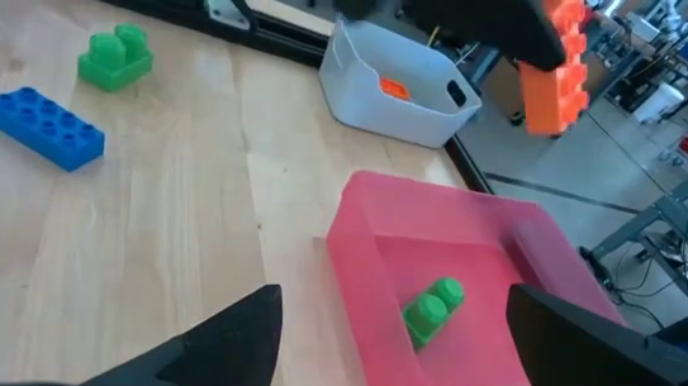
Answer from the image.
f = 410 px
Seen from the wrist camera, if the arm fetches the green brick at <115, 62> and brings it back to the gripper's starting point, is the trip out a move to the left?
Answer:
yes
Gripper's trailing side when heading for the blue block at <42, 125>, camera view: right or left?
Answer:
right
